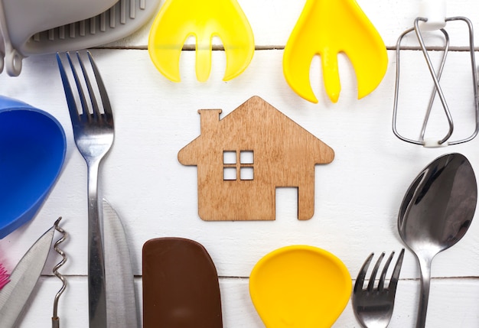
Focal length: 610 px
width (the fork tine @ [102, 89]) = 4 mm
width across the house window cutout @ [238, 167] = 19 mm
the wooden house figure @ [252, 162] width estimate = 93 mm
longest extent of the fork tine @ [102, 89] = 45 mm
